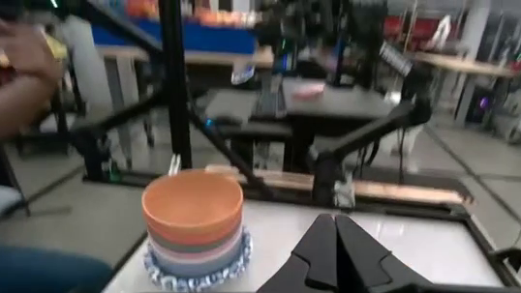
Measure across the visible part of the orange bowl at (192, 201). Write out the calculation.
Actual size ≈ 15.3 cm
Edge pixels: (142, 204), (241, 204)
Size in the image = 241 - 142 = 99 px
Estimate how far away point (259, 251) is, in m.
0.676
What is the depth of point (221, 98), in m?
1.707
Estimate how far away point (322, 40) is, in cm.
58.6
